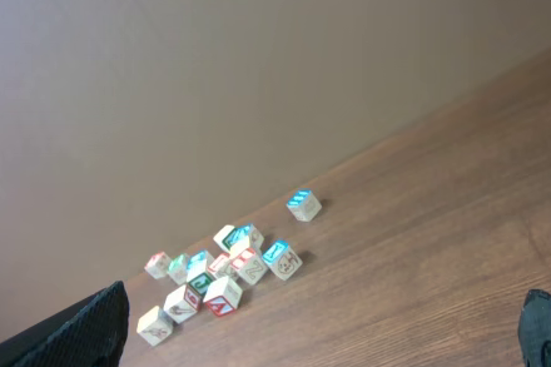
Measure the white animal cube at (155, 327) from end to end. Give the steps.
Real size ≈ 4.0 cm
Edges: (144, 315), (166, 338)
Size in pixels = √((166 − 144)² + (338 − 315)²) = 32 px
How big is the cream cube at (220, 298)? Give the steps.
Real size ≈ 4.0 cm
Edges: (210, 309), (236, 284)
Size in pixels = √((236 − 210)² + (309 − 284)²) = 36 px
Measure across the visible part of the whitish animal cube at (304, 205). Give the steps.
Real size ≈ 4.1 cm
Edges: (294, 195), (315, 216)
Size in pixels = √((315 − 294)² + (216 − 195)²) = 30 px
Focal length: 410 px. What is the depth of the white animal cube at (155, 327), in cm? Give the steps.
Distance from the camera = focal length × real size / size in pixels = 410 × 4.0 / 32 = 51.2 cm
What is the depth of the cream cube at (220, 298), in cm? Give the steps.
Distance from the camera = focal length × real size / size in pixels = 410 × 4.0 / 36 = 45.6 cm
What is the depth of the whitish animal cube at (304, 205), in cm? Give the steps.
Distance from the camera = focal length × real size / size in pixels = 410 × 4.1 / 30 = 56.0 cm
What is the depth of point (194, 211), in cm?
69.9
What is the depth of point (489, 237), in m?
0.345
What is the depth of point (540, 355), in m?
0.086
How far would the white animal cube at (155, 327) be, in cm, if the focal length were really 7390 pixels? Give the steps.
Distance from the camera = focal length × real size / size in pixels = 7390 × 4.0 / 32 = 923.8 cm
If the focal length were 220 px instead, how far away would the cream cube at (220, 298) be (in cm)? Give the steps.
Distance from the camera = focal length × real size / size in pixels = 220 × 4.0 / 36 = 24.4 cm
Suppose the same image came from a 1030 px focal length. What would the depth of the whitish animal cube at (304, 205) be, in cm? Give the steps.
Distance from the camera = focal length × real size / size in pixels = 1030 × 4.1 / 30 = 140.8 cm
